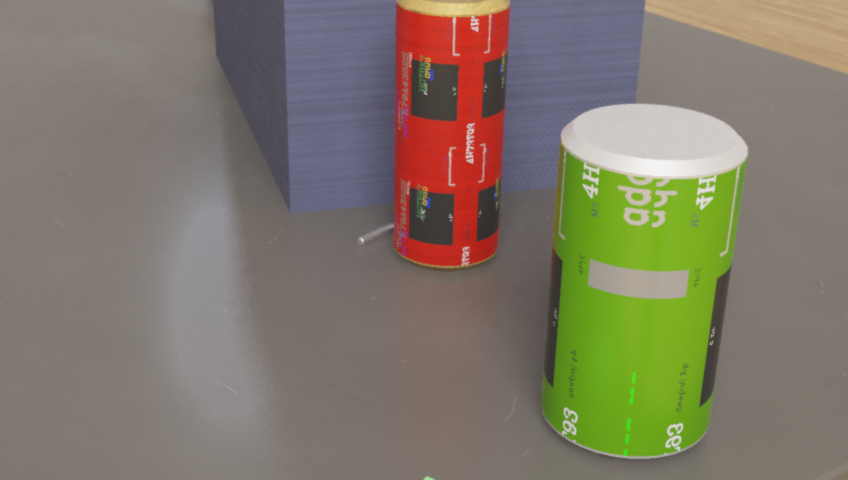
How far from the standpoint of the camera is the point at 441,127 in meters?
0.563

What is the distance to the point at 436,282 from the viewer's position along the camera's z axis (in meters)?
0.589

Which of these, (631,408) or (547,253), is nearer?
(631,408)

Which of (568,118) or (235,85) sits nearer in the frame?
(568,118)

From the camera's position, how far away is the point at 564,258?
440 mm

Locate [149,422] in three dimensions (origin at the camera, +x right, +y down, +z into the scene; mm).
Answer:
(-108, 72, 476)

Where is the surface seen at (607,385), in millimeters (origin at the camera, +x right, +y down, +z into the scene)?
(67, 53, 444)

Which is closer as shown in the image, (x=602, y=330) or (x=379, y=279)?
(x=602, y=330)

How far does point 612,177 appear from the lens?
0.411 m

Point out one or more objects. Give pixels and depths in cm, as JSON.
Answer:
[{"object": "can", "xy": [640, 277], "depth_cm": 42.2}]

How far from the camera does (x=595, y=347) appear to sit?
1.444 feet

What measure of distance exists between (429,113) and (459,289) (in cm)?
8.6

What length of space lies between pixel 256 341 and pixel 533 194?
0.218 meters

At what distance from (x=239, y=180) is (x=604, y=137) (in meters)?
0.322

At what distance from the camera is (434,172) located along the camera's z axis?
1.882 feet

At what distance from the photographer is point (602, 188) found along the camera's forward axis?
1.362 feet

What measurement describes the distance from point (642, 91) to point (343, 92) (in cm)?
29.8

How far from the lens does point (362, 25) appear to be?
626 mm
